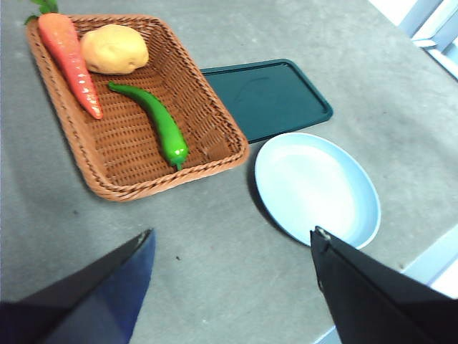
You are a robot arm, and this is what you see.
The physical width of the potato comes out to 8.5 centimeters.
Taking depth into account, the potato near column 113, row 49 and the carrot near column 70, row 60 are 5.7 centimeters apart.
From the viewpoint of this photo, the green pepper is 41.8 centimeters away.
